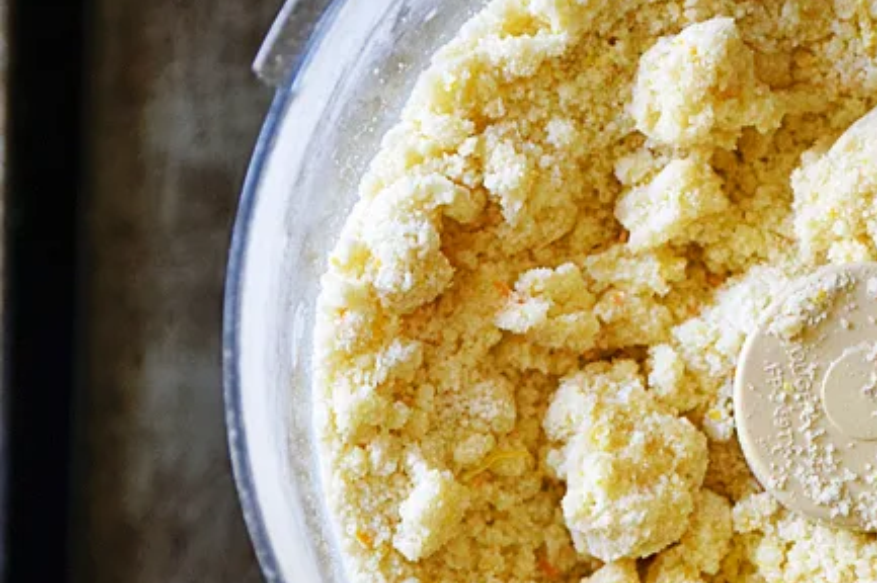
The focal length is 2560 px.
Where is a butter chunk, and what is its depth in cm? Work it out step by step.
Pixel: (622, 462)
Edge pixels: (594, 365), (649, 553)
Span in pixels = sqrt((649 - 594)^2 + (553 - 365)^2) = 196 px
True span ≈ 3.1 cm
Depth = focal length * true span / span in pixels = 2560 * 3.1 / 196 = 40.5 cm
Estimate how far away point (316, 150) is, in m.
0.416
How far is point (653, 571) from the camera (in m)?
0.411
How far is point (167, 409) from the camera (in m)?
0.474
